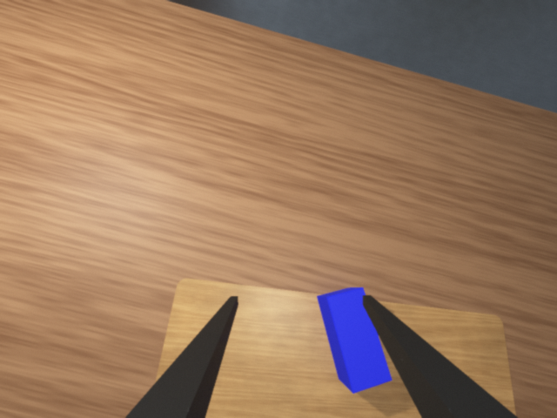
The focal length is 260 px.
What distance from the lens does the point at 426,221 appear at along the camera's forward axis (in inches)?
15.64

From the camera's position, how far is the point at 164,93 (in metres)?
0.414

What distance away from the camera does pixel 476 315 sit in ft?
1.186

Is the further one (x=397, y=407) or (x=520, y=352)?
(x=520, y=352)

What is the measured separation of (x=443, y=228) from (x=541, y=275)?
161 mm

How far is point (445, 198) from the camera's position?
1.354 feet

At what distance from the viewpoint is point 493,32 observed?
1.543 meters

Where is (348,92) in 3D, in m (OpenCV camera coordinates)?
(0.123, -0.203, 0.455)

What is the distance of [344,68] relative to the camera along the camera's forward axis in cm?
47.1

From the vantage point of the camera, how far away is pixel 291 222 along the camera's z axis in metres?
0.374

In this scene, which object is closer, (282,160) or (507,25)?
(282,160)

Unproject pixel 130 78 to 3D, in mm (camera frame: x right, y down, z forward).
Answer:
(-237, -208, 415)

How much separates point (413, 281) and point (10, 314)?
50.9 centimetres

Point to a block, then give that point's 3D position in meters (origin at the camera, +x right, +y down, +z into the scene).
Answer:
(353, 340), at (0.084, 0.145, 0.288)

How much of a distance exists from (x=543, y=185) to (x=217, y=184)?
0.543m

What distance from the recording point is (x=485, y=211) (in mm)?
414

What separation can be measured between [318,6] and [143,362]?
5.831ft

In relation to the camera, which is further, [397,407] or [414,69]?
[414,69]
